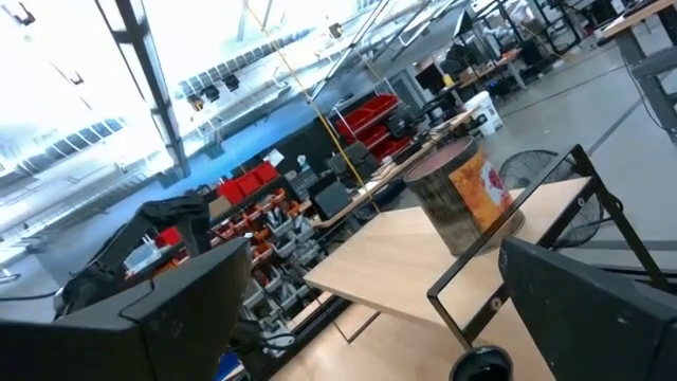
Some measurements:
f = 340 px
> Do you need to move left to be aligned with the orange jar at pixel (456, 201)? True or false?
False.
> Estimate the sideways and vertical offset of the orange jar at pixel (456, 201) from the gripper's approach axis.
89 millimetres right / 55 millimetres down.
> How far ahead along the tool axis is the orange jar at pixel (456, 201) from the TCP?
178 millimetres.
